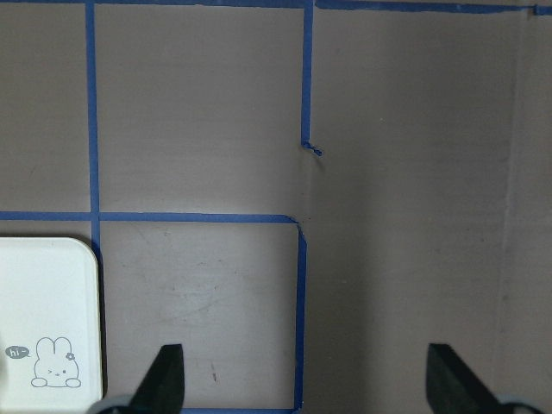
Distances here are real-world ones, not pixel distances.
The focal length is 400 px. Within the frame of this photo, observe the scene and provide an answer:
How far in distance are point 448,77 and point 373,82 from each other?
3.32 inches

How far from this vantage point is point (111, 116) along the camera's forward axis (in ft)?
1.46

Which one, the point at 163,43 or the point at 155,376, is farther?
the point at 163,43

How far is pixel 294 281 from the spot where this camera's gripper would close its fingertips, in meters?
0.31

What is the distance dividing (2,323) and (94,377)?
0.410 feet

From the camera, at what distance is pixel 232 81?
44.4 cm

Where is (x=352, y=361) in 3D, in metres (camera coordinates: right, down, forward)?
(0.088, 0.188, 0.483)

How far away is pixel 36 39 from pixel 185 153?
0.20 m

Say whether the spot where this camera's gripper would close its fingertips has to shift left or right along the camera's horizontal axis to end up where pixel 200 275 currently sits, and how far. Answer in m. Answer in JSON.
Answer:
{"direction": "left", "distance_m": 0.104}

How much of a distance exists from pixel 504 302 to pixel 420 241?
130mm

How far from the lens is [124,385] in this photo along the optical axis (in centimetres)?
48.0

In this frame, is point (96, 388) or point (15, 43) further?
point (96, 388)

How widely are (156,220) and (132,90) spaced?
5.78 inches

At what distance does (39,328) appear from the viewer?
46.9 cm

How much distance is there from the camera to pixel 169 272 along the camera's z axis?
1.530 feet

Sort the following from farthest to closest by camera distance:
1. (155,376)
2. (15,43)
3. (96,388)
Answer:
(96,388) > (15,43) > (155,376)

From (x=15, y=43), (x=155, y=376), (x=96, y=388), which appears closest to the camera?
(x=155, y=376)

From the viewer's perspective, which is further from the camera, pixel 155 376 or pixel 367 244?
pixel 367 244

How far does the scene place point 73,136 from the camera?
1.467 ft

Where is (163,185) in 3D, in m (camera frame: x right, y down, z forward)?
(-0.132, -0.024, 0.455)

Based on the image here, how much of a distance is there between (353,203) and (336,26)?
0.648 ft

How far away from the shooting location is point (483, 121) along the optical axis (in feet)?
1.50

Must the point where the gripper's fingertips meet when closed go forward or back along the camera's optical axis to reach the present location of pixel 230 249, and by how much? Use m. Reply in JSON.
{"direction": "forward", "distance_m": 0.304}

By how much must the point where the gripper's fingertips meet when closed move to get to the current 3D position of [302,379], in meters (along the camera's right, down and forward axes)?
(0.016, 0.152, 0.323)

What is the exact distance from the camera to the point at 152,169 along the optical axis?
1.486 feet

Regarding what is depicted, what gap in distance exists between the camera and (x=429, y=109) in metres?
0.45

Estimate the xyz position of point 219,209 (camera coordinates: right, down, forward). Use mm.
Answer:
(-69, 3, 459)
